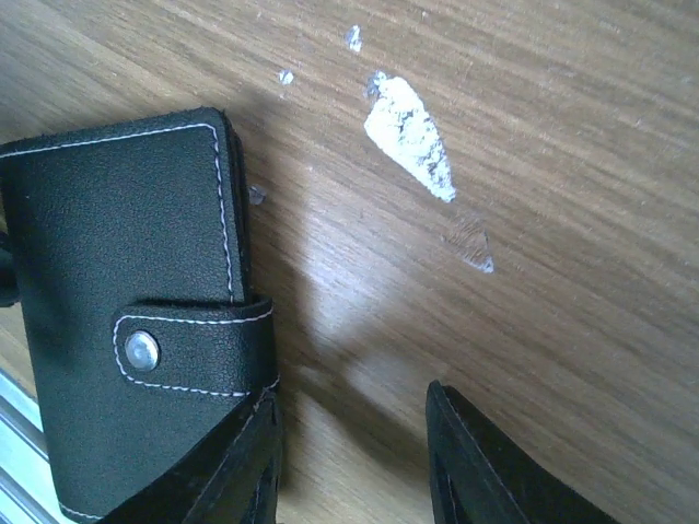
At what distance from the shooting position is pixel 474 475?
0.221 ft

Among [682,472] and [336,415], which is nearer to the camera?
[682,472]

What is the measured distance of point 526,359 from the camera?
0.289 feet

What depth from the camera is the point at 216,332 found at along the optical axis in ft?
0.304

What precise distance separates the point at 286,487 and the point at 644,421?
0.088 metres

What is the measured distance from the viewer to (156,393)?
102 millimetres

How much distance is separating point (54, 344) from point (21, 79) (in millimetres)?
81

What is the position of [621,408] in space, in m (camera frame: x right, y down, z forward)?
(0.054, 0.029, 0.083)

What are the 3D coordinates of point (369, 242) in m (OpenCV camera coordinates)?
(0.004, -0.004, 0.097)

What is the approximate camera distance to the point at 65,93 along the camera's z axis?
124 mm

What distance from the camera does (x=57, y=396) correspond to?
11.9cm

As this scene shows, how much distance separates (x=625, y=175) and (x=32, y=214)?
13.7 cm

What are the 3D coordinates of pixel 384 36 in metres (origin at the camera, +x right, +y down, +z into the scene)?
(0.007, -0.047, 0.089)

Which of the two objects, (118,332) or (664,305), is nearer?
(664,305)

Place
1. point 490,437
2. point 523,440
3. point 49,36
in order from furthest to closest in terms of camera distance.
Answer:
point 49,36, point 523,440, point 490,437

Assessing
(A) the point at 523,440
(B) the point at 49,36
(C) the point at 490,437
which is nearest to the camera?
(C) the point at 490,437

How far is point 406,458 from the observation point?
0.102 m

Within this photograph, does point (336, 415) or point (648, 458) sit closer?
point (648, 458)

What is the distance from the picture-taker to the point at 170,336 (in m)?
0.096

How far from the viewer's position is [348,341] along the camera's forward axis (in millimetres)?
103

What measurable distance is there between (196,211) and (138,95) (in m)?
0.046

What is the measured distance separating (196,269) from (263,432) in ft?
0.125

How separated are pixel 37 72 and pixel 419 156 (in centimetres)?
11.8
